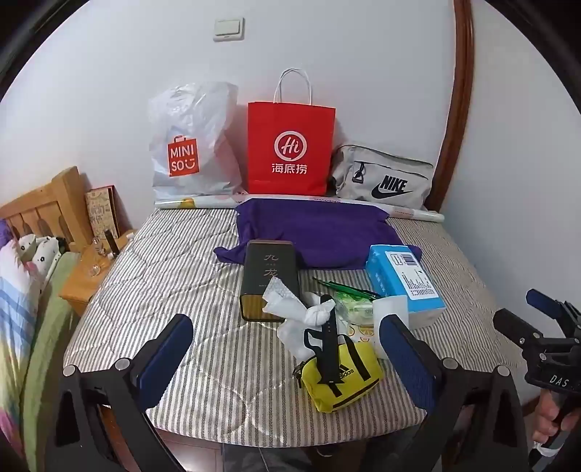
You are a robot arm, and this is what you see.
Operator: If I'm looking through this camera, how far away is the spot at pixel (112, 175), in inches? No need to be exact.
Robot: about 24 inches
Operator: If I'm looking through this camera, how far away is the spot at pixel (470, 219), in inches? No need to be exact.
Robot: about 23 inches
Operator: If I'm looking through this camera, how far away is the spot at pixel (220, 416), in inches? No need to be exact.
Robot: about 8 inches
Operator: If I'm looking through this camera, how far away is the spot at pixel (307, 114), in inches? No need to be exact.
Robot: about 19 inches
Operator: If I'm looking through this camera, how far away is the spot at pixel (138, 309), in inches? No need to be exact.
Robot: about 12 inches
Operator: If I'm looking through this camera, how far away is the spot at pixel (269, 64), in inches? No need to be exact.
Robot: about 19 inches
